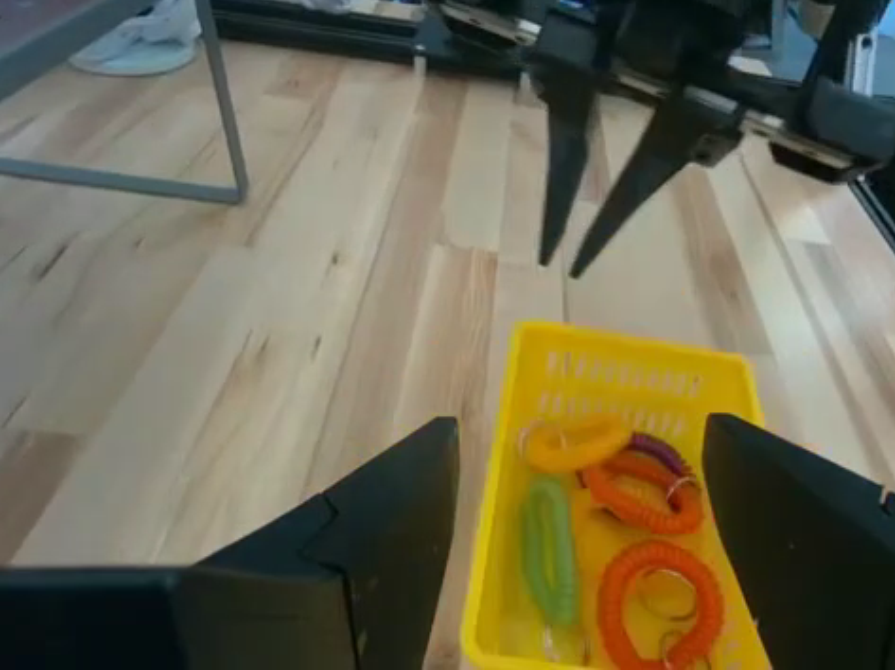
need the TCP aimed at the grey perforated stand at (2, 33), camera frame up or down?
Answer: Up.
need to line the fingers up with the grey perforated stand, which way, left or right?
Answer: Left.
Please say distance from gripper finger tip until the yellow basket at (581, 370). No need to be exact.
Answer: 19 centimeters.
